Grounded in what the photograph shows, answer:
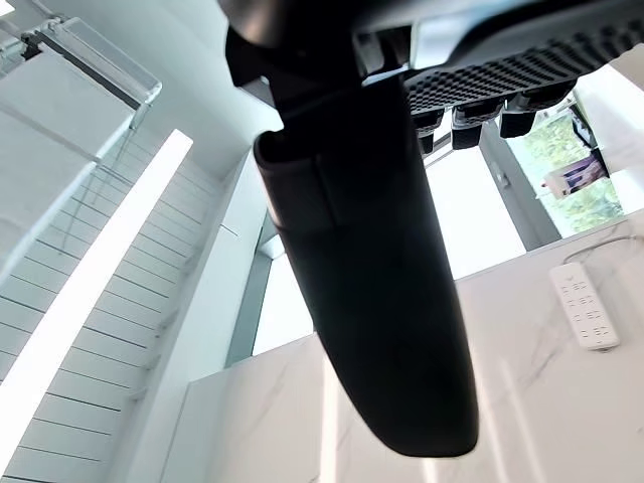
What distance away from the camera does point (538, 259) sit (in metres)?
0.844

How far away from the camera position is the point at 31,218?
1.438 m

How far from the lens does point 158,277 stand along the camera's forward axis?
2.300 meters

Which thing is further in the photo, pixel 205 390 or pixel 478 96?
pixel 205 390

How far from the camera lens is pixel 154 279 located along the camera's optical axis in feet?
7.454

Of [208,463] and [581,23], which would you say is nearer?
[581,23]

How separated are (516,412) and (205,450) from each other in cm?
114.3

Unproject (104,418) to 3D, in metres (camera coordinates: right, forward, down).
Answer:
(-1.298, 1.739, 0.995)

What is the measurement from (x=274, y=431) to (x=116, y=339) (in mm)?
1464

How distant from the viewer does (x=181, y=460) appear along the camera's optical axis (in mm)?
1280

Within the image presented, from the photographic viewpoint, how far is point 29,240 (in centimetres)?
141.5

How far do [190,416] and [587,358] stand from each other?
1496mm

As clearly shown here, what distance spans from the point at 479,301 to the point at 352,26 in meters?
0.949

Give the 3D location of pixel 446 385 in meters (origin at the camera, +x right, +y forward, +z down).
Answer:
(0.023, 0.059, 0.027)

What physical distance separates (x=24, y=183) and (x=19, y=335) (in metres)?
0.811

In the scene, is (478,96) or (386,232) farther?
(478,96)

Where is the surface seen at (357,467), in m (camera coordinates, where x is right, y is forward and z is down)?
(0.079, 0.839, 0.612)

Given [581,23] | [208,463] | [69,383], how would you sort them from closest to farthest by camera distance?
[581,23] → [208,463] → [69,383]

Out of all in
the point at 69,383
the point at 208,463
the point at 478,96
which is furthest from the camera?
the point at 69,383

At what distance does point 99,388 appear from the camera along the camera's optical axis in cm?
178.1

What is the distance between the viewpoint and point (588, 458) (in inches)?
22.99

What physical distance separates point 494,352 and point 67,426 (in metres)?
2.137

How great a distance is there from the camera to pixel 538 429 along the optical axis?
0.651 metres
